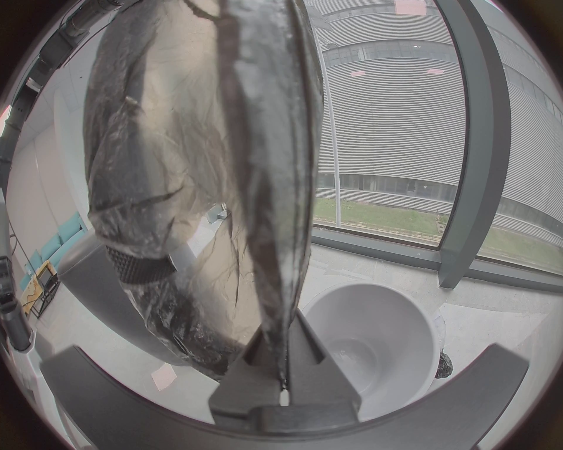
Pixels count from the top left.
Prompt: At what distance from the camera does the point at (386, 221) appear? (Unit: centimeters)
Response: Somewhere near 56.6 cm.

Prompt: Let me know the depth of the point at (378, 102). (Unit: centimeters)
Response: Estimated at 36.5 cm.

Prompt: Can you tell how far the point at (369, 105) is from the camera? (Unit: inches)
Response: It's roughly 15.2 in from the lens.

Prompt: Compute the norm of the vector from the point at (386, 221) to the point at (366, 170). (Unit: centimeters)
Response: They're about 23.2 cm apart.

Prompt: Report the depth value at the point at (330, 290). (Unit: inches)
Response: The camera is 10.0 in from the point at (330, 290).

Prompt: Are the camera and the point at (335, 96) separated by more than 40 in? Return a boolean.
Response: false

